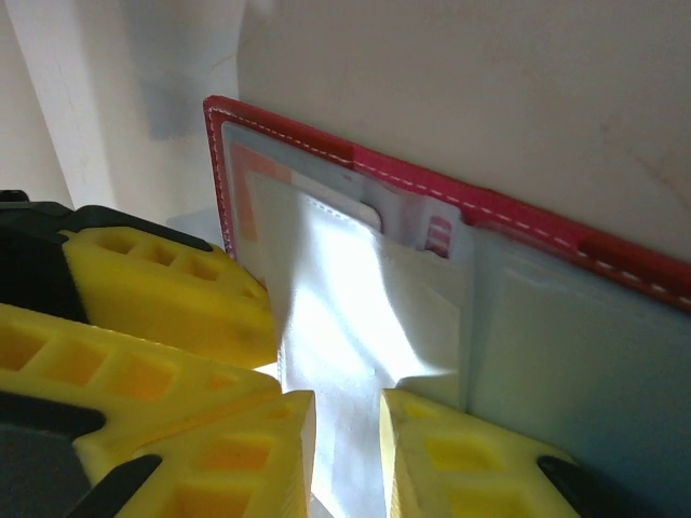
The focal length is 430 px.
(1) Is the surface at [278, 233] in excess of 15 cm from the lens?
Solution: No
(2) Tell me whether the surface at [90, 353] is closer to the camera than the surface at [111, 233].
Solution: Yes
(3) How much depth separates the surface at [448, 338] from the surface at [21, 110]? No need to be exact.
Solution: 41 cm
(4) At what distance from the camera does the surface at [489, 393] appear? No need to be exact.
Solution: 7 cm
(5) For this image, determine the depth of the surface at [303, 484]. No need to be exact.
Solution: 7 cm
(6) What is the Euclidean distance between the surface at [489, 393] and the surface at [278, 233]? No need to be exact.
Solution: 6 cm
